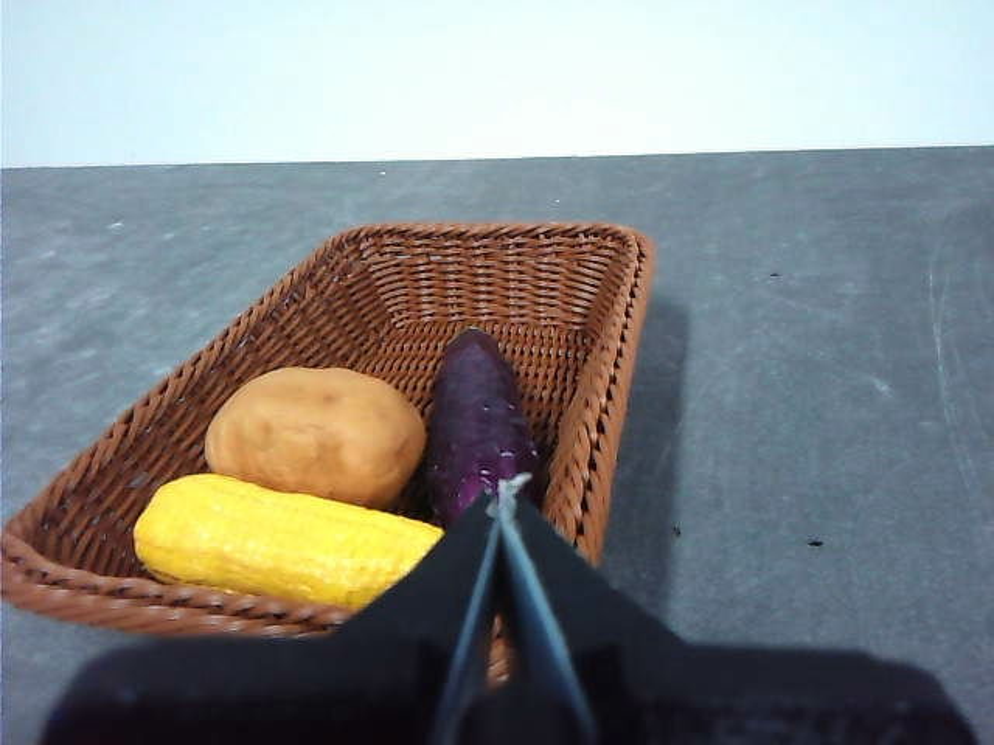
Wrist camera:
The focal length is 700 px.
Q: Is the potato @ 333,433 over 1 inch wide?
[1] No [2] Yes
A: [2]
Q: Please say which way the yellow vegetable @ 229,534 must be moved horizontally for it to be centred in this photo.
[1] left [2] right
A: [2]
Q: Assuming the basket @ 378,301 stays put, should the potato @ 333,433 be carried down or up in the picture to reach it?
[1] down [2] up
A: [2]
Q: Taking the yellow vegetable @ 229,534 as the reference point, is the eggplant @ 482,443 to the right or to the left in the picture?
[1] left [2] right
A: [2]
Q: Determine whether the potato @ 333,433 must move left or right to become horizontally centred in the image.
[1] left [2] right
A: [2]
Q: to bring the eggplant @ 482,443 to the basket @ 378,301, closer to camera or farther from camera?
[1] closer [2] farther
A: [2]
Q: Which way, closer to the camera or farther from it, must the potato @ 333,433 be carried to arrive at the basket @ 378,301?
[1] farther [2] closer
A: [1]
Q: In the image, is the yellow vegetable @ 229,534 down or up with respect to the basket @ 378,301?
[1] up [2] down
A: [2]
